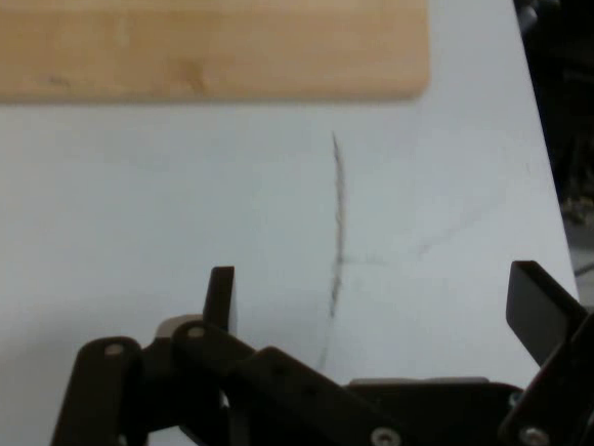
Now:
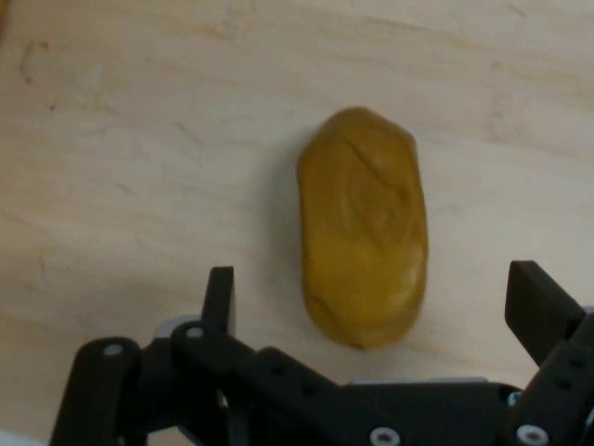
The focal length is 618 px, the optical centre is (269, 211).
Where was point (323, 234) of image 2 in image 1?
out of view
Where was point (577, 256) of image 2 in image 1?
out of view
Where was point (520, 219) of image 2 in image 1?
out of view
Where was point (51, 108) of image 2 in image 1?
out of view
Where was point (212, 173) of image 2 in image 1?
out of view
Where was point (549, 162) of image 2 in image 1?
out of view
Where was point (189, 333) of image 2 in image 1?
on the gripper
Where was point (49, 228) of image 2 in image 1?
out of view
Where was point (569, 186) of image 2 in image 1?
out of view
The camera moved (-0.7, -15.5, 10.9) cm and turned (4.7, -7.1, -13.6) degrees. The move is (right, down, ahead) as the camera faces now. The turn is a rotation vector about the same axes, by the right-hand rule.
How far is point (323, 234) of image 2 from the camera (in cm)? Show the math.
Same point in image 1: out of view, so can't triangulate
Depth by eye ≈ 21.6 cm
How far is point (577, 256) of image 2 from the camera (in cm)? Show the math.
Same point in image 1: out of view, so can't triangulate
Depth by eye ≈ 25.5 cm
